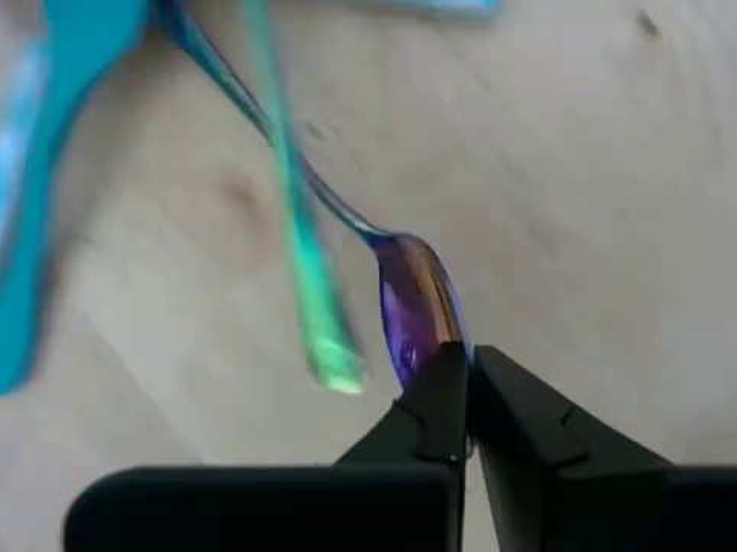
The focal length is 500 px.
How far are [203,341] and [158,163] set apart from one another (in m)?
0.059

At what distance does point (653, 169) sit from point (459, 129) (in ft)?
0.184

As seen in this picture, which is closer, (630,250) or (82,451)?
(630,250)

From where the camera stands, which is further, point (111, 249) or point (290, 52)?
point (111, 249)

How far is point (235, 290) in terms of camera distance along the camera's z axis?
0.165 metres

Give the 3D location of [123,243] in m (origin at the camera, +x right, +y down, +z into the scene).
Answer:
(-0.080, -0.011, 0.171)

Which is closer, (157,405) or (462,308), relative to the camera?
(462,308)

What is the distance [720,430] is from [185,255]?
17.6 centimetres

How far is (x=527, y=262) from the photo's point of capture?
0.143 meters

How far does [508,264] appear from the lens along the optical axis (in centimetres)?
14.4

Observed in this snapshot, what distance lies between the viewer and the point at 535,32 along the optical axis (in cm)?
13.3

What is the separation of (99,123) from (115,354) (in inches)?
3.04

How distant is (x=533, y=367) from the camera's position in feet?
0.484

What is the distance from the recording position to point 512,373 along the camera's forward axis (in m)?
0.085

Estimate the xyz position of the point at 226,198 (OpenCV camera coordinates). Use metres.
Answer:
(-0.044, -0.024, 0.161)

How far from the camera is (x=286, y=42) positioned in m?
0.149

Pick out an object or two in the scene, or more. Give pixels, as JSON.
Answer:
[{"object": "purple iridescent spoon", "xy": [416, 312]}]

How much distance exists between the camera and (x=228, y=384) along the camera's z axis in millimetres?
171
